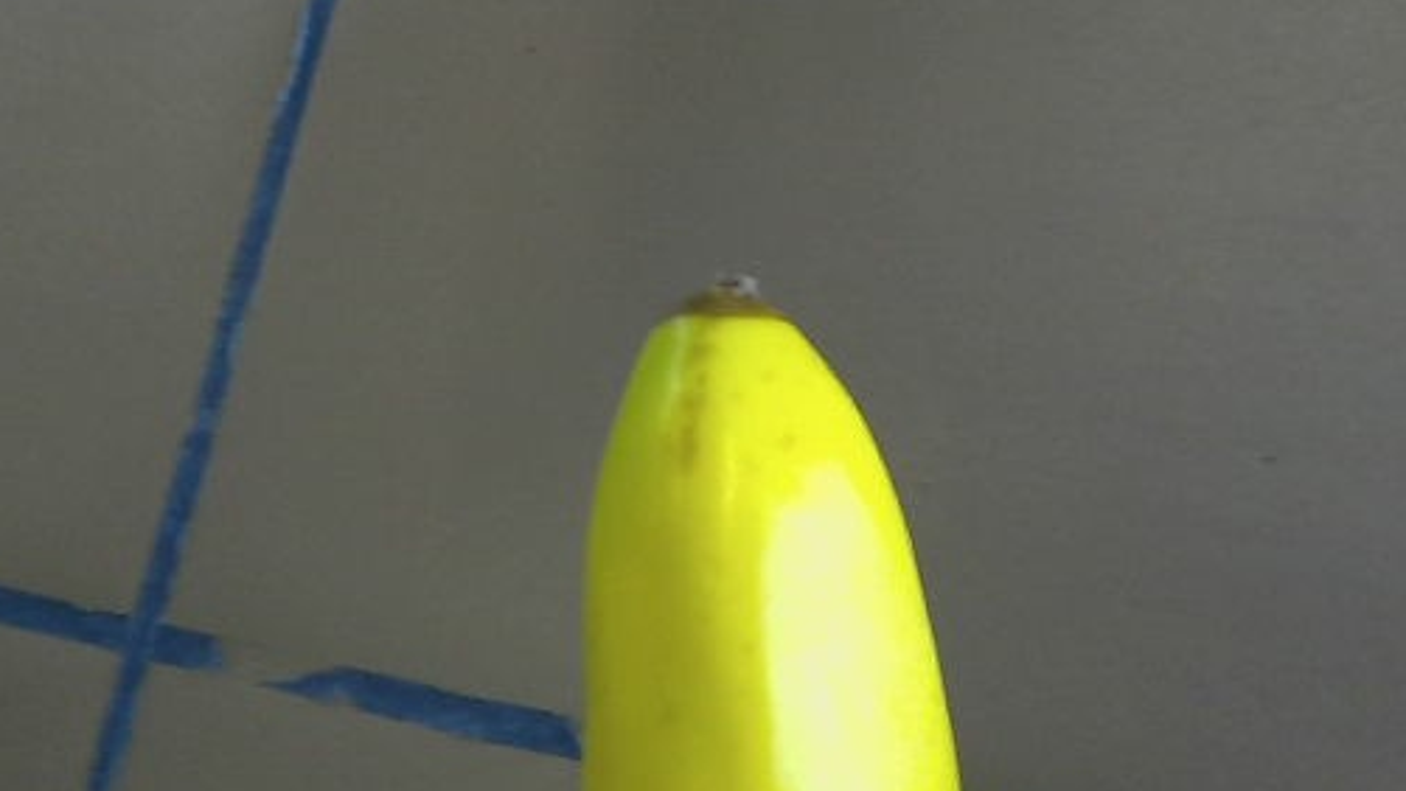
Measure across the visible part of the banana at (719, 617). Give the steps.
Physical span ≈ 3.5 cm
Edges: (585, 617), (927, 617)
Apparent span = 927 - 585 = 342 px
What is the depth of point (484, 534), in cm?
34.1
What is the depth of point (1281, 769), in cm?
28.0
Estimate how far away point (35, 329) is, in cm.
39.8
